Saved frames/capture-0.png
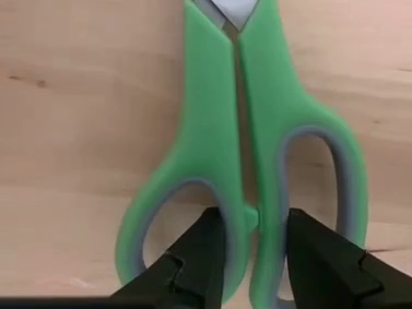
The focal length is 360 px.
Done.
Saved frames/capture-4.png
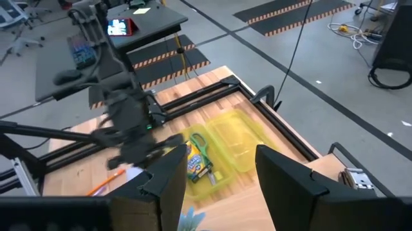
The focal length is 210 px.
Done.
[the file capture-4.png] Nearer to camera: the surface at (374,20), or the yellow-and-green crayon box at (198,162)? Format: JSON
{"result": "yellow-and-green crayon box at (198,162)"}
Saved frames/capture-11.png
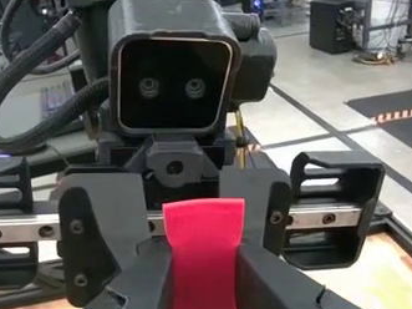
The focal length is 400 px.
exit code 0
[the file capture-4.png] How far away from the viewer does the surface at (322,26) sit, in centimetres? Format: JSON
{"result_cm": 275.6}
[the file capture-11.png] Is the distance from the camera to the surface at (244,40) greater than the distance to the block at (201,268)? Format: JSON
{"result": true}
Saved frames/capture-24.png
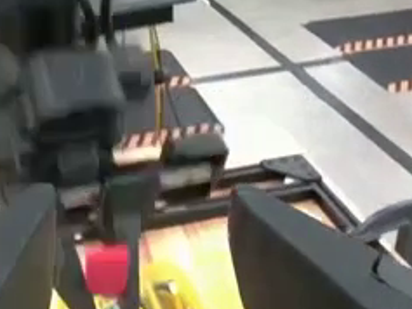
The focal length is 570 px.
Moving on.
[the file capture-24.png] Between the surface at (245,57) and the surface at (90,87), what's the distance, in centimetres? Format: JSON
{"result_cm": 305.1}
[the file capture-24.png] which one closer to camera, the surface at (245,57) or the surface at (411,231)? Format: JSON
{"result": "surface at (411,231)"}
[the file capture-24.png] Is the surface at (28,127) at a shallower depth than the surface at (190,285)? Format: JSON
{"result": true}
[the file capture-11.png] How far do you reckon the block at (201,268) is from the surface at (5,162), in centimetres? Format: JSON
{"result_cm": 9.6}
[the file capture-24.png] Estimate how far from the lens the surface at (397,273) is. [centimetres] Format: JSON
{"result_cm": 7.8}
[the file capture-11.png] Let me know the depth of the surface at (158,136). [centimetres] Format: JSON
{"result_cm": 17.2}
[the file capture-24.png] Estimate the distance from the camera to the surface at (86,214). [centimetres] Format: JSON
{"result_cm": 31.2}
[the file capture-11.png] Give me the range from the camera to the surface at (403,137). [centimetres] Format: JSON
{"result_cm": 289.8}
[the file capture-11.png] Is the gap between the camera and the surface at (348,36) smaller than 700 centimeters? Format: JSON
{"result": true}
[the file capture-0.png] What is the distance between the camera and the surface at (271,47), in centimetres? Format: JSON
{"result_cm": 10.1}
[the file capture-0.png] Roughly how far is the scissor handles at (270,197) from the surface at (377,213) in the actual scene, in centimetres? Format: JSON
{"result_cm": 4.6}
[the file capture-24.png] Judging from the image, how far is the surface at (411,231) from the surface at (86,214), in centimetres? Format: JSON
{"result_cm": 50.2}
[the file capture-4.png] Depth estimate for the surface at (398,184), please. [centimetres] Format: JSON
{"result_cm": 129.4}
